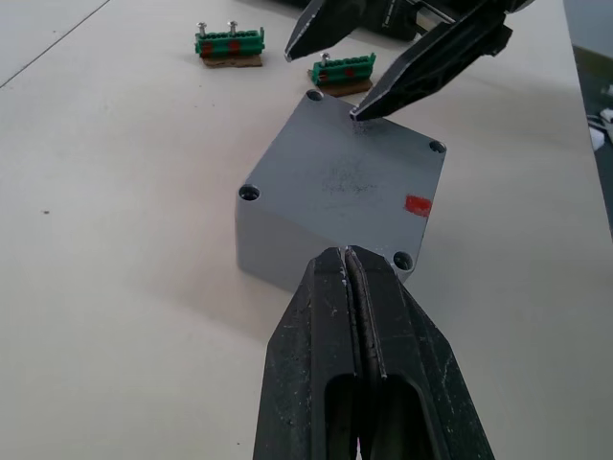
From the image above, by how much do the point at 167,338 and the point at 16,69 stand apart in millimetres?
201

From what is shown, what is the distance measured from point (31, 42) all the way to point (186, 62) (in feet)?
0.32

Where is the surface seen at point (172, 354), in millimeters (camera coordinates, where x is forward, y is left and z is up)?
(154, 55, -51)

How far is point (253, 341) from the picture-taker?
163 millimetres

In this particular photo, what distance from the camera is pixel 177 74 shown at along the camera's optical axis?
0.821 feet

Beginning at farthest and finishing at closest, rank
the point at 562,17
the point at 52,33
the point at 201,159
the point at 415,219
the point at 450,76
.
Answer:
the point at 562,17 > the point at 52,33 > the point at 201,159 > the point at 450,76 > the point at 415,219

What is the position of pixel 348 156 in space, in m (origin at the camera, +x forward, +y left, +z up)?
(0.156, -0.017, 0.031)

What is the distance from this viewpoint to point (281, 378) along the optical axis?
60 mm

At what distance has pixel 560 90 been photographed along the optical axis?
33.5 cm

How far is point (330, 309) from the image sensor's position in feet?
0.22

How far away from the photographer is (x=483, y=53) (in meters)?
0.17

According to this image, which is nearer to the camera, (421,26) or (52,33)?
(421,26)

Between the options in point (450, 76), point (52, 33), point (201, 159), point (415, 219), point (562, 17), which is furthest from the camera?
point (562, 17)

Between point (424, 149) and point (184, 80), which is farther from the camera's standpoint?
point (184, 80)

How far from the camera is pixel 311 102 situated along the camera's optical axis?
16.9cm

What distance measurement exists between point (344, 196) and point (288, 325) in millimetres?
83

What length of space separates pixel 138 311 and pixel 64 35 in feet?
0.70

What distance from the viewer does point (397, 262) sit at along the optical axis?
137 mm

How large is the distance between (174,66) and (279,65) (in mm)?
74

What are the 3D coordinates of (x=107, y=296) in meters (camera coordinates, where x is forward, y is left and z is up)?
(0.161, 0.086, -0.028)

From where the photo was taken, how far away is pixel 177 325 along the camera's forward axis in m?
0.16

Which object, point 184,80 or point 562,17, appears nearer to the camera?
point 184,80

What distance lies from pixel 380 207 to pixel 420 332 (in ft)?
0.27
